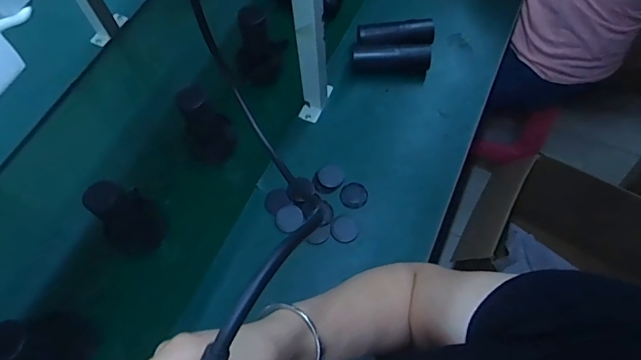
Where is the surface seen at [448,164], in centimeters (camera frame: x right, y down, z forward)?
(24.4, -3.0, 83.8)

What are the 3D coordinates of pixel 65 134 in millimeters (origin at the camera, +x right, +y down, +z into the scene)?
(-556, -100, 957)

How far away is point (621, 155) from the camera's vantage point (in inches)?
63.48

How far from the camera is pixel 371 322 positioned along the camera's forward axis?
379 millimetres

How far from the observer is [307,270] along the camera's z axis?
77.0 centimetres

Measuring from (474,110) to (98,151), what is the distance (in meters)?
0.841

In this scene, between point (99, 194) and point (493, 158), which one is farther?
point (493, 158)

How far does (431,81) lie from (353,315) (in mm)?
669

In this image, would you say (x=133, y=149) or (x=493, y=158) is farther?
(x=493, y=158)

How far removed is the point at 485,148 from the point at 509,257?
379mm

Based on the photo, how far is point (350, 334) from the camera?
0.362 m

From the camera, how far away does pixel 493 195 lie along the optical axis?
4.195 ft

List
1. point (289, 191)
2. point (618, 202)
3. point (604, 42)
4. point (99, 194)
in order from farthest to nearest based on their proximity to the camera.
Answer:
point (618, 202) > point (604, 42) > point (289, 191) > point (99, 194)

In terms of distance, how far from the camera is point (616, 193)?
120.4 centimetres

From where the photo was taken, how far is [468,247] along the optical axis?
1.328 metres

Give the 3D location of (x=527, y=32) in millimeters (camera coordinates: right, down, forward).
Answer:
(514, -367, 1092)

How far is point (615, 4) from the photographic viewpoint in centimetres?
95.8

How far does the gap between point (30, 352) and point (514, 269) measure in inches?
50.23

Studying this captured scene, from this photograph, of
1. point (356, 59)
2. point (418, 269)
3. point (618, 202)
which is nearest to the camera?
point (418, 269)

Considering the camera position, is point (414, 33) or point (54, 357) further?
point (414, 33)

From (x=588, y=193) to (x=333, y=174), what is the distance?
0.859 m

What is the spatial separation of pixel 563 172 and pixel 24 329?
1309mm

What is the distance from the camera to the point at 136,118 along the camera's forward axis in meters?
1.109
